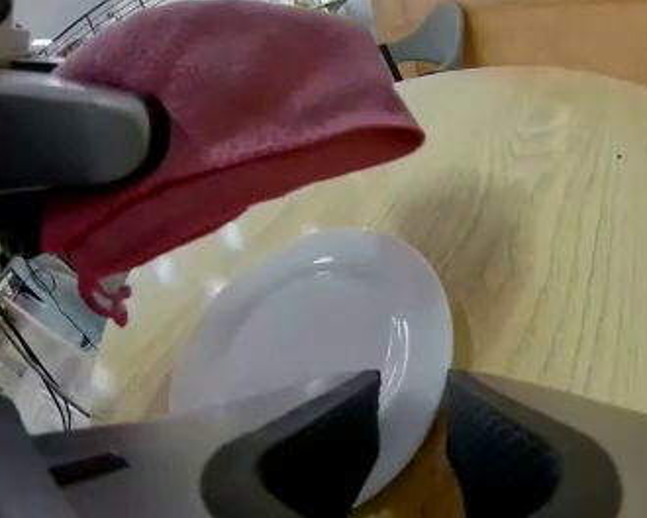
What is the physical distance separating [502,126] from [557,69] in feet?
0.608

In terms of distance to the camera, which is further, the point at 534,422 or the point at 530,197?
the point at 530,197

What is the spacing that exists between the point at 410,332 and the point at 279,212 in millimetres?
182

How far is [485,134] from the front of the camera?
21.8cm

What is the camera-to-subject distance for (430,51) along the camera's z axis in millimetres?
1035

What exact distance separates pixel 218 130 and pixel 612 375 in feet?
0.550

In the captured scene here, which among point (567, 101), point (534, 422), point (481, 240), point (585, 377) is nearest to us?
point (534, 422)

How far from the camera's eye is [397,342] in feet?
0.428

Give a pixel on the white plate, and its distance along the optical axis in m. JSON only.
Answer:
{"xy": [295, 324], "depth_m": 0.169}

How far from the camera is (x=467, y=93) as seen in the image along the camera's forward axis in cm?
29.8

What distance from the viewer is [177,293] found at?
0.258 metres

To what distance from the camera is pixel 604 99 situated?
17.4cm

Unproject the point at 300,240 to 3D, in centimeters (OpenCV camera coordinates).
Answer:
(-1.6, -1.3, 20.9)

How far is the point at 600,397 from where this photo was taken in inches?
2.92

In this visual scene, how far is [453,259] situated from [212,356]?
151mm

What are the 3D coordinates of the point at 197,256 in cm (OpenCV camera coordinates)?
(-12.2, -0.1, 28.8)

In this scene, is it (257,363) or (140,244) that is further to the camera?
(257,363)

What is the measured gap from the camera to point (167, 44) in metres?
0.079
